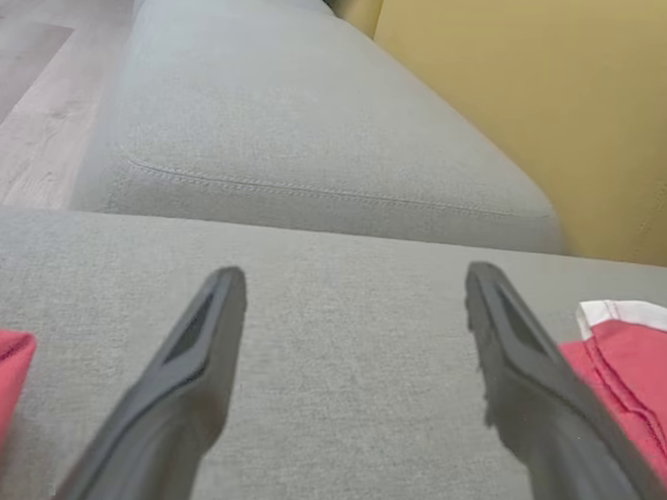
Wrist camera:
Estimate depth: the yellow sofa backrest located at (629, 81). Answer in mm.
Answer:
661 millimetres
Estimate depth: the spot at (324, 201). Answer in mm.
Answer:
575 millimetres
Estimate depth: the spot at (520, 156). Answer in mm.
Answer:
844 millimetres
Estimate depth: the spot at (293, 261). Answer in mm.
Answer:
369 millimetres
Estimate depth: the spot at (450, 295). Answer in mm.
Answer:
368 millimetres
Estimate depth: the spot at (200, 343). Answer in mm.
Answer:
84 millimetres
